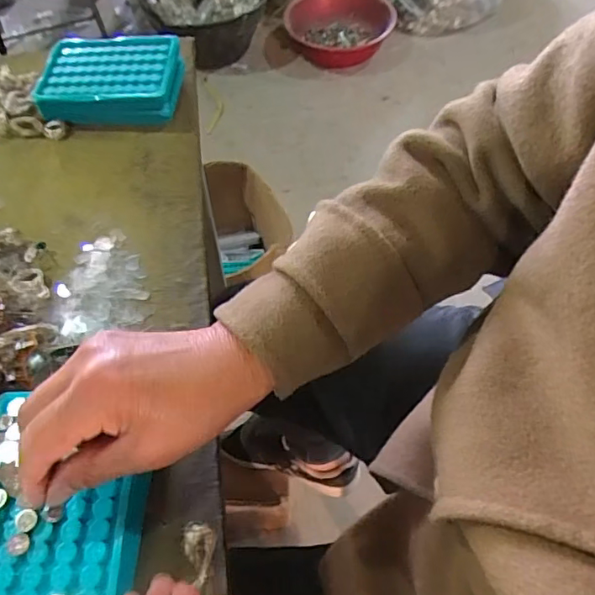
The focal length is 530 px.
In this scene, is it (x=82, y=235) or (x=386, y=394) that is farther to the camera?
(x=386, y=394)

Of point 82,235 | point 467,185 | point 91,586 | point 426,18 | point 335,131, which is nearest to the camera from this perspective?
point 91,586

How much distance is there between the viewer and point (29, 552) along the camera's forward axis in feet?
0.910

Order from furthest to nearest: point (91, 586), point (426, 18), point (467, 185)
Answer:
point (426, 18)
point (467, 185)
point (91, 586)

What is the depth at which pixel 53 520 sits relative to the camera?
28.6cm

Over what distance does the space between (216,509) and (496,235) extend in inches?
9.26

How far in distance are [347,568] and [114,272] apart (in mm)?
286

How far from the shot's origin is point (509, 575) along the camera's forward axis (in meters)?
0.197

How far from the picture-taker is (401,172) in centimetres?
31.2

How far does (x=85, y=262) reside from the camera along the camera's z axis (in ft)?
1.395

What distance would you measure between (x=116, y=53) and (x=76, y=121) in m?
0.080

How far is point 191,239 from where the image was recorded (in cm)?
44.1

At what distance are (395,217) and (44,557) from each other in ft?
0.881

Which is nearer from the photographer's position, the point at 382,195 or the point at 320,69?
the point at 382,195

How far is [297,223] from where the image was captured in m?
1.430

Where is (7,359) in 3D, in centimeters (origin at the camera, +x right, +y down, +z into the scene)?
(-20.0, 4.3, 35.9)

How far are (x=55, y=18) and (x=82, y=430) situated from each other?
188.4cm

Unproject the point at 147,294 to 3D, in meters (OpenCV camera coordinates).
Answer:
(-0.117, -0.002, 0.410)

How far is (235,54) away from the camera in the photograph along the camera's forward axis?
1.753 metres

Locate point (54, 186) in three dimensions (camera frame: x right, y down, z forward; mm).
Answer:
(-217, -98, 470)

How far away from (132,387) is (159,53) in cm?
40.3

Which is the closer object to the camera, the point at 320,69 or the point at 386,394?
the point at 386,394

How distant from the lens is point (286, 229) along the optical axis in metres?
1.032
